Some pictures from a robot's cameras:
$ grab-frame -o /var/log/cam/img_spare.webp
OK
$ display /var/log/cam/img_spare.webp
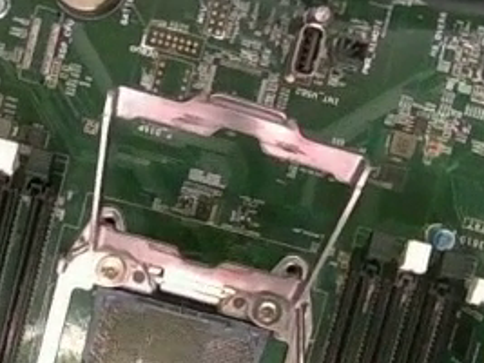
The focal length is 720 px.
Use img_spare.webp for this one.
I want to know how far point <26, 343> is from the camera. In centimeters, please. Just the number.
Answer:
21.0
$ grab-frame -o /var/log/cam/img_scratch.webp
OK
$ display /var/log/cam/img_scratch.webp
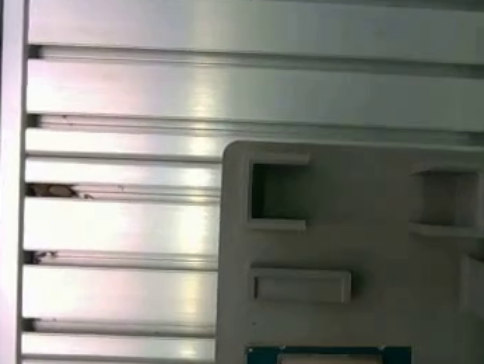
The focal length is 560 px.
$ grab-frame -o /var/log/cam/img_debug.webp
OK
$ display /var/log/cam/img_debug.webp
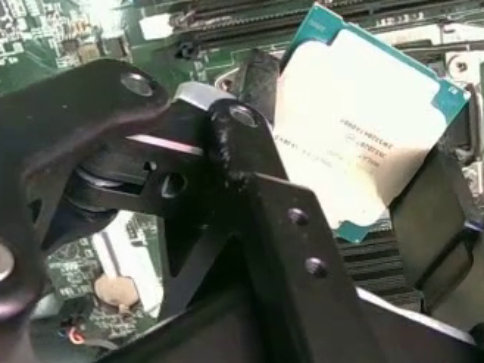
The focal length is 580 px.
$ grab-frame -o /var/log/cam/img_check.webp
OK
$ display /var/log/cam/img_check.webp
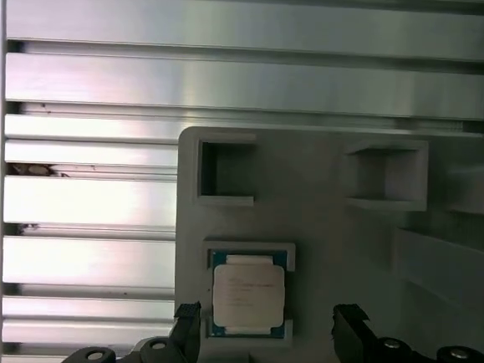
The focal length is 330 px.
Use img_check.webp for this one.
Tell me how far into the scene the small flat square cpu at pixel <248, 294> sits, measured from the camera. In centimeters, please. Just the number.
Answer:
19.8
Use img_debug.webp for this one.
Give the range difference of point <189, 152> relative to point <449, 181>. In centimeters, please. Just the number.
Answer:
-2.6
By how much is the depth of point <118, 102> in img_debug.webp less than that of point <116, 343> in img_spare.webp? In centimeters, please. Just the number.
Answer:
11.0
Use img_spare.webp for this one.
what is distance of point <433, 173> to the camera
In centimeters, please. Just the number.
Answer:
21.4
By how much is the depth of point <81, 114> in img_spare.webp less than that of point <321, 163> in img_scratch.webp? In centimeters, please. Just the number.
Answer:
10.6
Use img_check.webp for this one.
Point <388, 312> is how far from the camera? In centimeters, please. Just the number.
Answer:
21.5
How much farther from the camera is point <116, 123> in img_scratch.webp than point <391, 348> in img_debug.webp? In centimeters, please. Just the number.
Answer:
25.2
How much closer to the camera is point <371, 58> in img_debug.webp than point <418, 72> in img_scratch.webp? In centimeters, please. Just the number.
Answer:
18.5
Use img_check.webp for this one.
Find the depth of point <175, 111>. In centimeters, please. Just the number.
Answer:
21.9
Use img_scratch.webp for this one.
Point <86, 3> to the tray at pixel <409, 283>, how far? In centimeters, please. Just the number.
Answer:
24.8
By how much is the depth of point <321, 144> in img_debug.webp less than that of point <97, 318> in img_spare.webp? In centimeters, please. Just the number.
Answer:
6.5
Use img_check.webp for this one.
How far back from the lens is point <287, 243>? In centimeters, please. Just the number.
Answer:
20.1
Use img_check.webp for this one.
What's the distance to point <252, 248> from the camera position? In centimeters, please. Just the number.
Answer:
20.1
